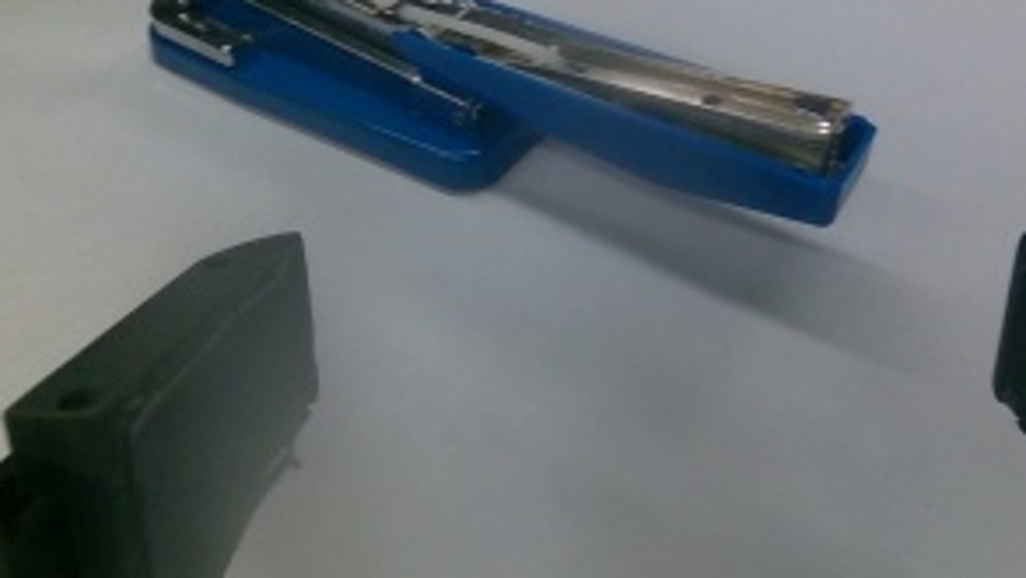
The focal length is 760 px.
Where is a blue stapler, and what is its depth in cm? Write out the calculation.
Position in the image: (435, 82)
Endpoints: (465, 187), (523, 10)
Span in pixels = √((523 - 465)² + (187 - 10)²) = 186 px
Real span ≈ 4.6 cm
Depth = focal length · real span / span in pixels = 760 · 4.6 / 186 = 18.8 cm
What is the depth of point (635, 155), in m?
0.165
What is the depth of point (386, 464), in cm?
14.1
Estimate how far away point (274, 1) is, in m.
0.215
